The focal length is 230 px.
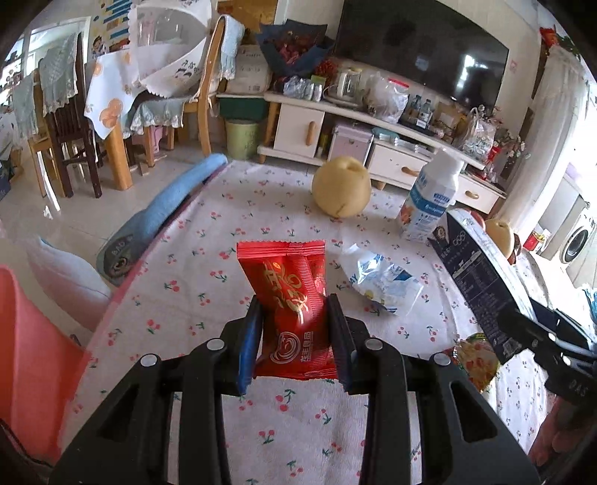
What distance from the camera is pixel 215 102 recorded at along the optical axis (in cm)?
112.9

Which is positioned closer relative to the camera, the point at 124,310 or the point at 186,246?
the point at 124,310

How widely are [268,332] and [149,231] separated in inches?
8.44

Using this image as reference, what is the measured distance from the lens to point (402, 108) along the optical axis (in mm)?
991

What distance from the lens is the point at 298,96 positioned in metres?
1.025

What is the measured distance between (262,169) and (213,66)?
3.117 ft

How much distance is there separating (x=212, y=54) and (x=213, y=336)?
1.214 metres

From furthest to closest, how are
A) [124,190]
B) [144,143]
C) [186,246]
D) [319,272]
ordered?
[144,143]
[124,190]
[186,246]
[319,272]

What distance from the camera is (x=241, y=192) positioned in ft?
1.029

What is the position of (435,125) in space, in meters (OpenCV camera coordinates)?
(0.921, -0.776, 1.148)

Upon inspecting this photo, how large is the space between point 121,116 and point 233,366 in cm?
124.4

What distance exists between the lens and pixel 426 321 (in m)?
0.205

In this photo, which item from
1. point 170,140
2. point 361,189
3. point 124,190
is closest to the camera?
point 361,189

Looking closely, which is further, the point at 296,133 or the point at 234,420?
the point at 296,133

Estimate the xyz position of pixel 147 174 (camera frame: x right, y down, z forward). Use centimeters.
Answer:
(-88.7, -41.6, 112.3)

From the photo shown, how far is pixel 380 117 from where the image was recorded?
1.057m

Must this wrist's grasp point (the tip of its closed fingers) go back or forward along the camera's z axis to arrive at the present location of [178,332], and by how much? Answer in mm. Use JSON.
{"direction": "forward", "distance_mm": 29}

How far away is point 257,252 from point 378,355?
7.1cm

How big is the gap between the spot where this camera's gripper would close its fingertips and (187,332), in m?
0.100

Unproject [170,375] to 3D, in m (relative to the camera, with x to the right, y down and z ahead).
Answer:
(-0.044, 0.047, 0.062)

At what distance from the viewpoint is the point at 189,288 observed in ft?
0.627

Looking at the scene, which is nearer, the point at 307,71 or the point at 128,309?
the point at 128,309

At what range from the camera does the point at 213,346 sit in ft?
0.245

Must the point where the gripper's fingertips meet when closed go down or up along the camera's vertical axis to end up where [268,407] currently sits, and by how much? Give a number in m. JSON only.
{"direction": "down", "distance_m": 0.082}

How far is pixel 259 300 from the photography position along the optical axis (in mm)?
108

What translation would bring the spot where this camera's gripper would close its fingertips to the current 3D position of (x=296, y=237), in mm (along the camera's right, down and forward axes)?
(2, -42, 134)

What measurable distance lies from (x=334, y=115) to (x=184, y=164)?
94.3cm
